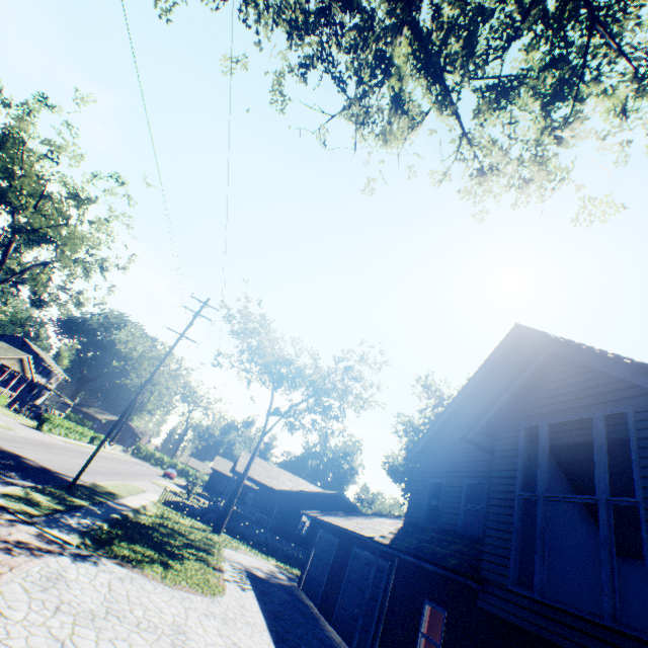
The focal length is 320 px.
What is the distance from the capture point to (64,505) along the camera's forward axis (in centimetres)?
1234

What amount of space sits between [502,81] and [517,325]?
7.39 meters

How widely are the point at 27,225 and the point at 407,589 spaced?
110 ft

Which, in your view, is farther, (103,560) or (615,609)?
(103,560)

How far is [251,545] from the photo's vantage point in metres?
25.3

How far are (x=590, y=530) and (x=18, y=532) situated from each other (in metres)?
21.3

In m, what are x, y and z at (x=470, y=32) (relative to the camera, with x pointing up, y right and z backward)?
(5.95, 2.99, -6.62)

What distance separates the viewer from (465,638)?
26.3 feet

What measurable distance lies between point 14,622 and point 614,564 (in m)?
9.73

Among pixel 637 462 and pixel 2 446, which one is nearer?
pixel 637 462

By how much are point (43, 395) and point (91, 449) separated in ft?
105

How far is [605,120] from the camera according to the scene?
7.20 metres

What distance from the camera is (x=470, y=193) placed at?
12.4 meters

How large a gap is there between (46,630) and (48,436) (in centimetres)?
3681

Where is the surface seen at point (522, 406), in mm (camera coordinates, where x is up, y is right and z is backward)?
(-2153, 5191, -8453)

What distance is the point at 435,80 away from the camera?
7910 mm

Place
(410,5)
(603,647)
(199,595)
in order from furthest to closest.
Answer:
(199,595) → (410,5) → (603,647)

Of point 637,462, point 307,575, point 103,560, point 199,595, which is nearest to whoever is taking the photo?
point 637,462

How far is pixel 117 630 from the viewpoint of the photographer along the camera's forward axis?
6359 mm

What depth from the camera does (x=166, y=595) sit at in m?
8.98

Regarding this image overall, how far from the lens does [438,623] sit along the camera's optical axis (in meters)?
11.3

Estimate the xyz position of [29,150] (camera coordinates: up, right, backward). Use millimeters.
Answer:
(13532, -22922, -25250)

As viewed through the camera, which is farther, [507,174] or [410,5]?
[507,174]
